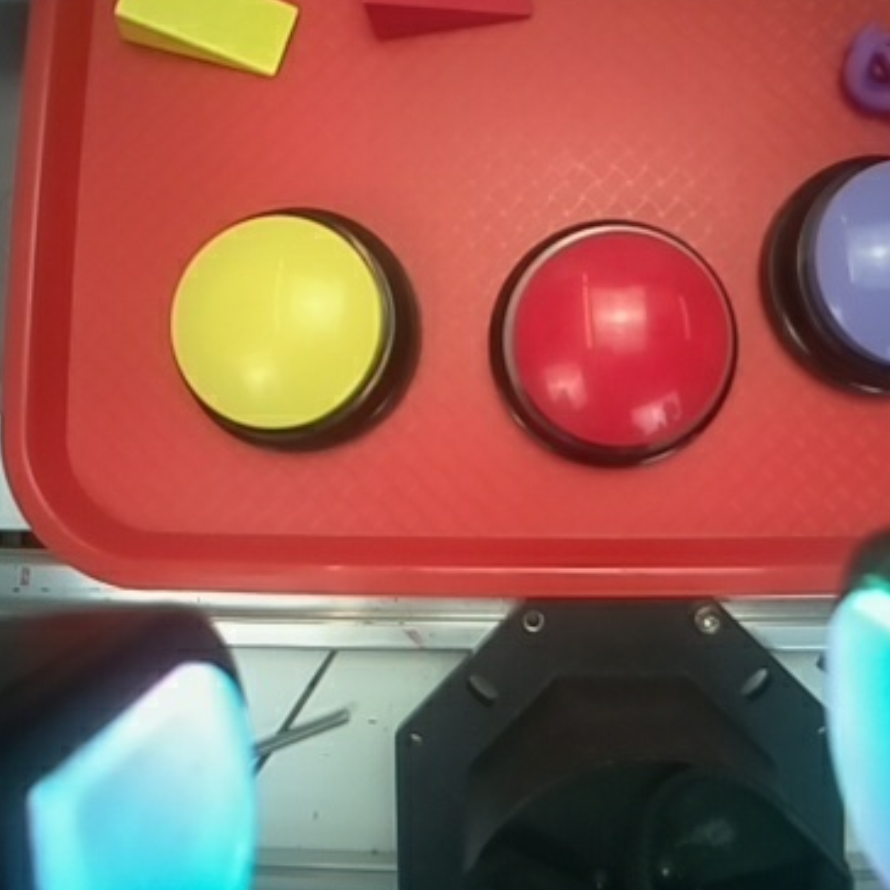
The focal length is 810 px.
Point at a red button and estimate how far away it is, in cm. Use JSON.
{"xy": [615, 340], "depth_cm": 25.9}
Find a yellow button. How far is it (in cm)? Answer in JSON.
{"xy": [279, 320], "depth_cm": 25.7}
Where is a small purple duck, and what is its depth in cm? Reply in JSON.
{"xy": [888, 67], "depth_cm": 28.5}
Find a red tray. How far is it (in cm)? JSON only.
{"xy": [540, 540], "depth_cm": 28.7}
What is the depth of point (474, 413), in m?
0.29
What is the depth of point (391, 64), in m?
0.30
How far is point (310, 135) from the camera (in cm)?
29.8
